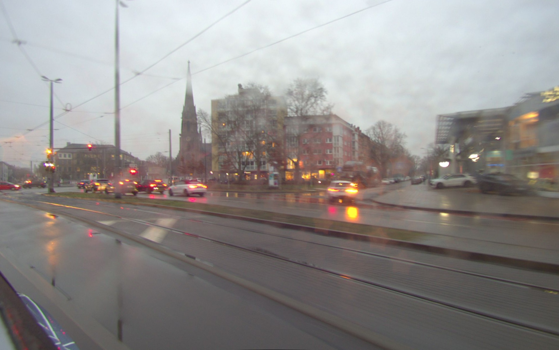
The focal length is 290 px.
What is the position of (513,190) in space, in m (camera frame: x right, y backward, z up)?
(17.52, -21.33, -1.20)

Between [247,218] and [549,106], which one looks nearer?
[247,218]

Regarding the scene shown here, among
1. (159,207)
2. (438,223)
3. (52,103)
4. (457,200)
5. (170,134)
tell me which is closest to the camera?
(438,223)

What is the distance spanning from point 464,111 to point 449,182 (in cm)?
781

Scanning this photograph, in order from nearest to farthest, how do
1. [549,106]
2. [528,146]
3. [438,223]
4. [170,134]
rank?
[438,223] < [549,106] < [528,146] < [170,134]

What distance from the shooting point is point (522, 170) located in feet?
87.8

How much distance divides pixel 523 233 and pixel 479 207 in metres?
8.48

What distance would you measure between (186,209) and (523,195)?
24.1 m

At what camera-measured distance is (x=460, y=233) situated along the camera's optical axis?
7.70 m

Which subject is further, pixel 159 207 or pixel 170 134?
pixel 170 134

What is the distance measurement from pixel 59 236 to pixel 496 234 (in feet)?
37.9

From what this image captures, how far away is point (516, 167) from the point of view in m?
27.7

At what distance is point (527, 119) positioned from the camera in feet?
74.4

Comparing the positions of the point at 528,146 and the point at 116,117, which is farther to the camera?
the point at 528,146

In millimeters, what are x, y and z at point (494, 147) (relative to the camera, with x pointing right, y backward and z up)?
(34614, -45920, 4073)

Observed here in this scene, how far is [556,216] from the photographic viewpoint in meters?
11.2

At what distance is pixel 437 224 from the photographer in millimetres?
9411

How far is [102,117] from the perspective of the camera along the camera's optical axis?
21.9 metres

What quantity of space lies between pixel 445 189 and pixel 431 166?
4516 cm

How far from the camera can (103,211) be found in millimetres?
14143

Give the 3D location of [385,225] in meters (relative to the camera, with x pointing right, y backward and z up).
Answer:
(3.47, -9.12, -1.58)

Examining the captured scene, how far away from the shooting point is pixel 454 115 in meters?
27.9

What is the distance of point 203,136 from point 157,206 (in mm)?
47632
